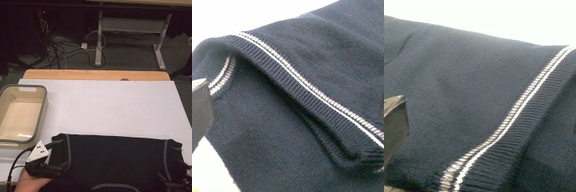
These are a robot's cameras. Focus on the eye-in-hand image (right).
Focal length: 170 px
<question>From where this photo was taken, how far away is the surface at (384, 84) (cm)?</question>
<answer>Somewhere near 18.3 centimetres.</answer>
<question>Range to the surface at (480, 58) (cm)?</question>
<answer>About 18.4 centimetres from the camera.</answer>
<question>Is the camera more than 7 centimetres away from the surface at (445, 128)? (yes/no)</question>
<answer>yes</answer>
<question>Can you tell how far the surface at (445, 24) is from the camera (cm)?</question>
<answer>Approximately 29.4 centimetres.</answer>
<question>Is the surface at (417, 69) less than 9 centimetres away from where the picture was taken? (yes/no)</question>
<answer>no</answer>
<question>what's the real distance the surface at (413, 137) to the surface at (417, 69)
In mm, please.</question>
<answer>Best guess: 92 millimetres.</answer>
